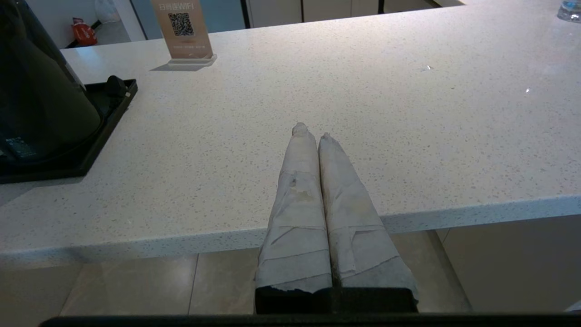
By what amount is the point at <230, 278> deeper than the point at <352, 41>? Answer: 61.5 cm
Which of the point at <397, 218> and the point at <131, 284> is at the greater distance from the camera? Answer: the point at <131, 284>
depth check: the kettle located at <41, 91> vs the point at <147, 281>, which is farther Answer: the point at <147, 281>
